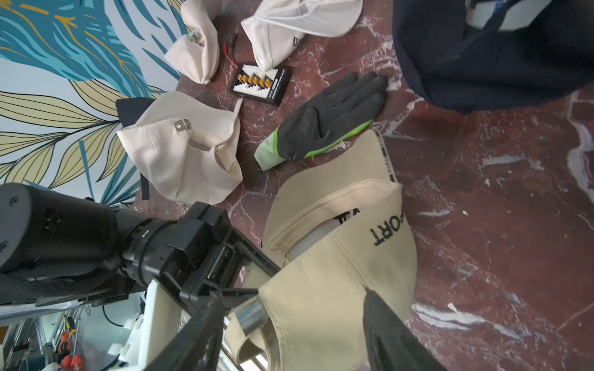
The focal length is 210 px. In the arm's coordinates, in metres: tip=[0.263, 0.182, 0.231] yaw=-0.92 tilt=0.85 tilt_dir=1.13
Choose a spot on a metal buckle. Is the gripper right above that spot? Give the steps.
Metal buckle: at (249, 317)
Spot straight below the gripper: (331, 282)
Error right in the image ≈ -0.050 m
Error up in the image ≈ -0.021 m
Image right, in the arm's axes = (cos(yaw), sin(yaw)) = (cos(-0.92), sin(-0.92)) = (0.606, -0.796)
Image up, in the arm's axes = (-sin(yaw), cos(yaw)) = (0.796, 0.606)
Move = error right × image right + error up × image up = -0.050 × (0.606, -0.796) + (-0.021) × (0.796, 0.606) = (-0.047, 0.027) m
Goal = tip + move = (0.263, 0.182) + (-0.047, 0.027) = (0.216, 0.209) m
Distance to move = √((-0.047)² + 0.027²) = 0.054 m
Lined up (within 0.02 m)? 0.054 ≥ 0.02, so no
